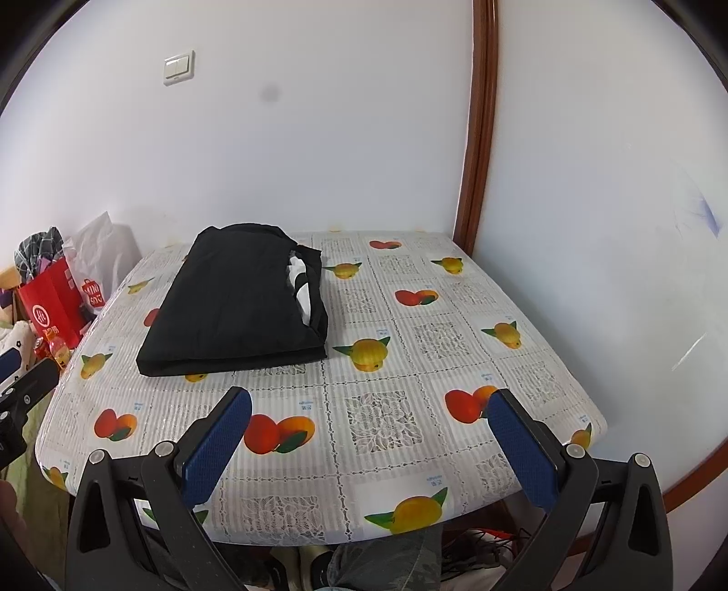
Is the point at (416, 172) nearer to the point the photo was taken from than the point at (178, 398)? Nope.
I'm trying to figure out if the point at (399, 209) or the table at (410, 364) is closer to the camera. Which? table at (410, 364)
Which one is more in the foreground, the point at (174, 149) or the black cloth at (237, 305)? black cloth at (237, 305)
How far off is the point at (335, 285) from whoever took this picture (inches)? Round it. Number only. 21
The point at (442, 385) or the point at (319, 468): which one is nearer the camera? point at (319, 468)
